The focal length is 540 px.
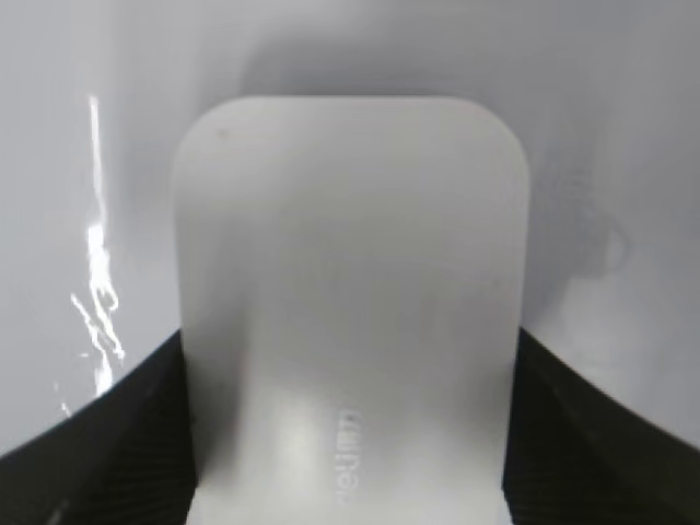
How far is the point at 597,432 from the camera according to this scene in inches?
2.94

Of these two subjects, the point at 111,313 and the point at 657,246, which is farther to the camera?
the point at 111,313

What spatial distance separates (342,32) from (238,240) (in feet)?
0.190

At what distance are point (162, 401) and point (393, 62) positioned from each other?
0.284ft

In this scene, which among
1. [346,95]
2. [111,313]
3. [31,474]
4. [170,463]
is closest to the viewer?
[31,474]

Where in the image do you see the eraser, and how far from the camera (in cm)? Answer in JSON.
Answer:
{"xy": [350, 252], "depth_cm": 9.6}

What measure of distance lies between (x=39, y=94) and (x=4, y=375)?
96mm

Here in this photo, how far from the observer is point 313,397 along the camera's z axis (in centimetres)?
10.2

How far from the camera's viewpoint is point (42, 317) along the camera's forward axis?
16.6 centimetres

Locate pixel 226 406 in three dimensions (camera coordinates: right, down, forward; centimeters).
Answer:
(-2.4, 3.1, 10.3)

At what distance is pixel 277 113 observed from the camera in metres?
0.092

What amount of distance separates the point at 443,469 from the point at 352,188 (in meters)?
0.057

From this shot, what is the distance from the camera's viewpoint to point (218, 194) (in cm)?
9.4

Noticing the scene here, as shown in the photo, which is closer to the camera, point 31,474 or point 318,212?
point 31,474

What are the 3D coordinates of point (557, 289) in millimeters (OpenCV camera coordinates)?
(53, 12, 139)

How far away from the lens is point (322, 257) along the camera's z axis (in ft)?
0.316

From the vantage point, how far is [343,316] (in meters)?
0.099

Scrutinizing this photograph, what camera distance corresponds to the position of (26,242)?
157 mm
